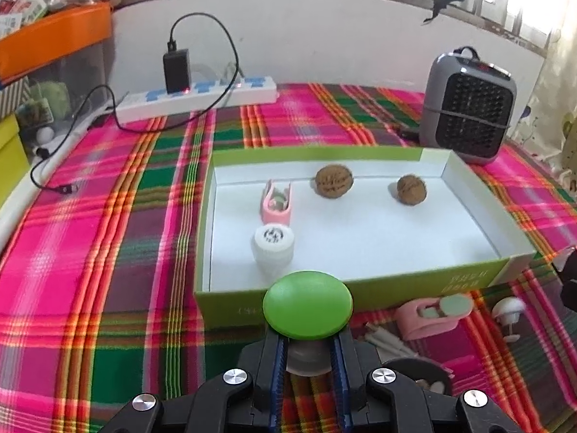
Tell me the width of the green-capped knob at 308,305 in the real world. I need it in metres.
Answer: 0.032 metres
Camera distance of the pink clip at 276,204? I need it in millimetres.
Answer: 225 millimetres
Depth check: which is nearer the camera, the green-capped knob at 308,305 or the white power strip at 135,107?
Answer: the green-capped knob
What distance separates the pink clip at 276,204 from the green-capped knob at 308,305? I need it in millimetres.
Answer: 132 millimetres
